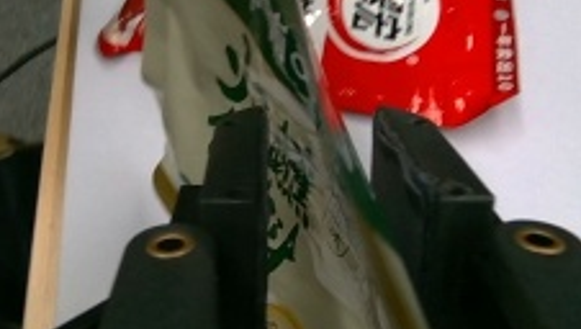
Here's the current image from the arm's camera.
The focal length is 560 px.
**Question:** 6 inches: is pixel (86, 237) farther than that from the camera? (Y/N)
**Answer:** Y

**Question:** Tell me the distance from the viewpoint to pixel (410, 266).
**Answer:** That's 84 millimetres.

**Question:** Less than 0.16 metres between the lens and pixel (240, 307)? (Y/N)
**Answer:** Y

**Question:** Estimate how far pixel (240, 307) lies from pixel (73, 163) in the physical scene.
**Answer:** Estimated: 202 millimetres.

